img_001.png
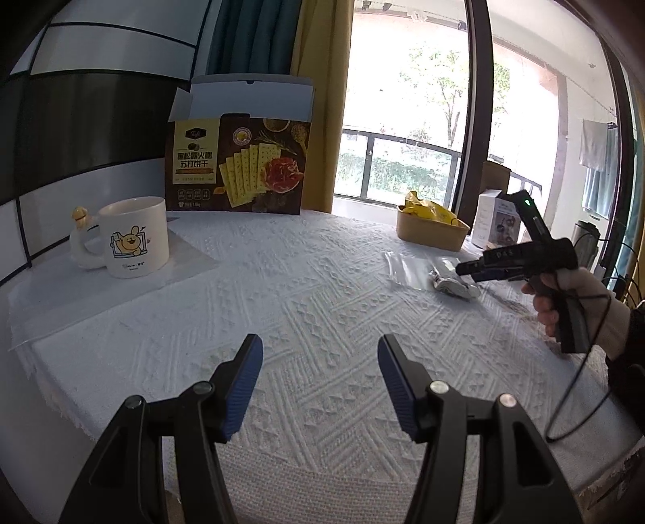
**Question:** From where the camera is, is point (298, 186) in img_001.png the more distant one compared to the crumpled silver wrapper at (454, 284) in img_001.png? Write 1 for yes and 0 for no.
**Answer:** 1

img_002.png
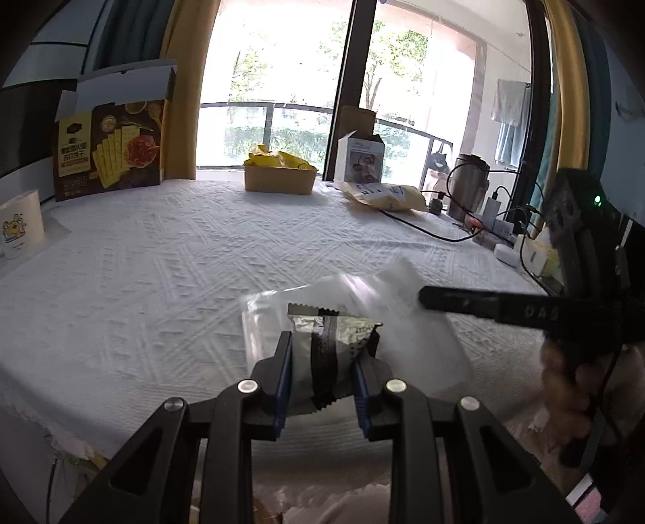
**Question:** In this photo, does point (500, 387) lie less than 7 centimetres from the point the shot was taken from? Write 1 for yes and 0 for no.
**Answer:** 0

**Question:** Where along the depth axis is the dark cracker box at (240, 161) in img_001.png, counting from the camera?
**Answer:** That's 48 centimetres.

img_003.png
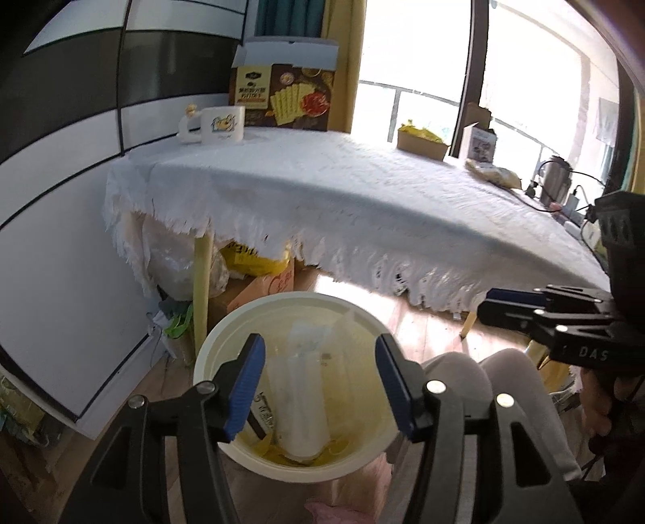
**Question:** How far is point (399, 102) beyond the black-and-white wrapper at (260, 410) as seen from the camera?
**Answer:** by 161 centimetres

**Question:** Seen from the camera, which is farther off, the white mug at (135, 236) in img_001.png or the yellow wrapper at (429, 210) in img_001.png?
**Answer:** It's the yellow wrapper.

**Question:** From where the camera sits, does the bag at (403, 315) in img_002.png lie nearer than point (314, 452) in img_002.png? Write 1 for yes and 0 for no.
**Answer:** 0

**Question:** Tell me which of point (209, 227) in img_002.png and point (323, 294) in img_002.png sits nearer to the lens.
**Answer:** Going with point (323, 294) in img_002.png.

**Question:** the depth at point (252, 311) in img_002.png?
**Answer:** It's roughly 17 centimetres from the lens.

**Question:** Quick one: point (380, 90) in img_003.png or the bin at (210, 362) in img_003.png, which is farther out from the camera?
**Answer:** Point (380, 90) in img_003.png sits farther back.

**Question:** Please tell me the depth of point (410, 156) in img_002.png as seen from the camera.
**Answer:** Roughly 214 centimetres.

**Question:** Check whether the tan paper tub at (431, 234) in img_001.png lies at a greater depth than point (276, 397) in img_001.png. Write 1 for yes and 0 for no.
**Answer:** 1

